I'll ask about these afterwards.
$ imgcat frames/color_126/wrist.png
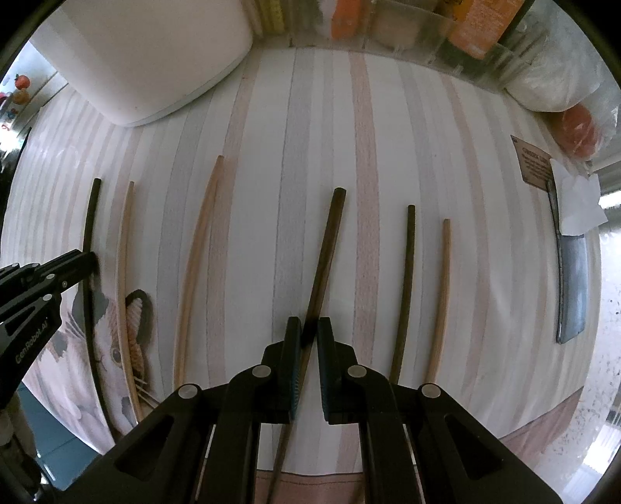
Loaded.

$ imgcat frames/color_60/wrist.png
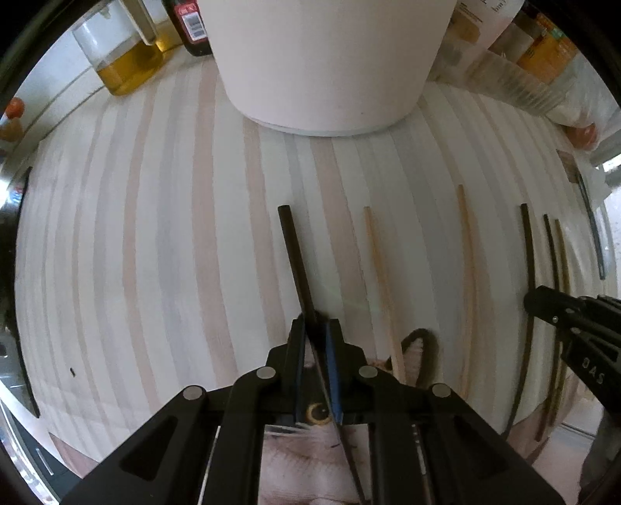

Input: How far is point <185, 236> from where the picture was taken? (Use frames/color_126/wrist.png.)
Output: 14.0 cm.
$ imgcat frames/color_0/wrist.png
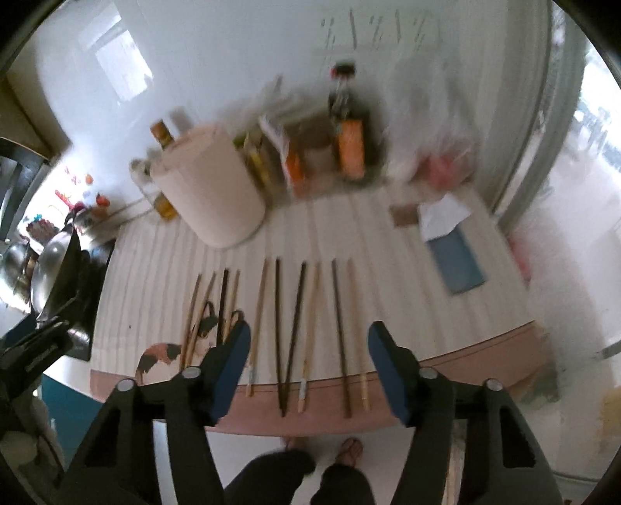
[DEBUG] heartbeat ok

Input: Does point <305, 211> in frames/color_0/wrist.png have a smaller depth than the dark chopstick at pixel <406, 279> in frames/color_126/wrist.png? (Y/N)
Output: N.
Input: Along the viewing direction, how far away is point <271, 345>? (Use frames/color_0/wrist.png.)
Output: 33.7 cm.
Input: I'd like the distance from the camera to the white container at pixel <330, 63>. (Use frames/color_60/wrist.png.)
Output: 7.7 cm.
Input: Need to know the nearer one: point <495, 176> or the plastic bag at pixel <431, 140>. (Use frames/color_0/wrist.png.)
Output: The plastic bag at pixel <431, 140>.
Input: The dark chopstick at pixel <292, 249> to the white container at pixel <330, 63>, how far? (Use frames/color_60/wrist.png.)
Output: 9.9 cm.
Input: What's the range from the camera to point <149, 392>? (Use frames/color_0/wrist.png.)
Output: 6.1 cm.
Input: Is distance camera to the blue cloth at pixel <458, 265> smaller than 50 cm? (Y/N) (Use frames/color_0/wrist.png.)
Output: Y.
